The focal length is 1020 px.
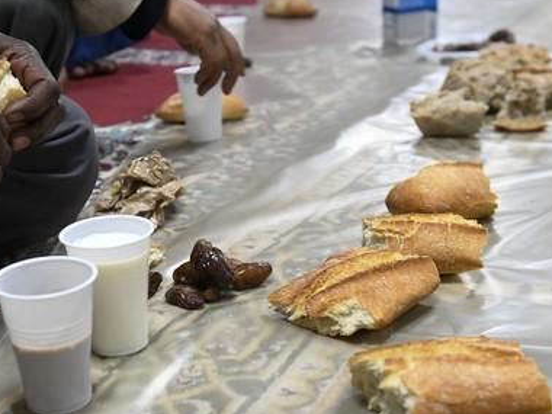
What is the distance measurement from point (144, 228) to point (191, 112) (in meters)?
0.81

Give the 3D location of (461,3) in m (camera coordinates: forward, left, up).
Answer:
(3.23, -0.57, 0.63)

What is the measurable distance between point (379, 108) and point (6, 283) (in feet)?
4.08

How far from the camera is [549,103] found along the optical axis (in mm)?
1934

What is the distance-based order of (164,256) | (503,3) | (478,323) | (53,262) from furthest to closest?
(503,3)
(164,256)
(478,323)
(53,262)

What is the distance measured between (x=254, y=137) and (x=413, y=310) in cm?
77

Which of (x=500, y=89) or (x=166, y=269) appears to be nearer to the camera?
(x=166, y=269)

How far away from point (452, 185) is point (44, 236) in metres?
0.55

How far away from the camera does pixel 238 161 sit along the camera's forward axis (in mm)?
1697

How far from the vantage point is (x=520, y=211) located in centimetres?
143

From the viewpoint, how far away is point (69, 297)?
856 mm

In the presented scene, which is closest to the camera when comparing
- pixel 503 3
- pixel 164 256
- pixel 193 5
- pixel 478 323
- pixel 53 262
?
pixel 53 262

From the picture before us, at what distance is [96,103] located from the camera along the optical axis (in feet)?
7.20

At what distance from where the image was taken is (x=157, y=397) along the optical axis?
0.96 m

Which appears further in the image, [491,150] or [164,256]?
[491,150]

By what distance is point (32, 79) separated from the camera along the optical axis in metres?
1.12

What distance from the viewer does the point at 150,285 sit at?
1.18 meters

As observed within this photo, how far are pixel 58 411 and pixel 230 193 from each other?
67 centimetres

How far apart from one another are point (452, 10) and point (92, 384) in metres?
2.37

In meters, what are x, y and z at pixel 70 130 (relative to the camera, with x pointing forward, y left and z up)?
(1.35, 0.27, 0.10)

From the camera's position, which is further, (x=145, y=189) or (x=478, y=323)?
(x=145, y=189)

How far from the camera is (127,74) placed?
247cm

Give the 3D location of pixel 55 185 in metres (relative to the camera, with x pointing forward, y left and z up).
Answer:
(1.34, 0.29, 0.03)
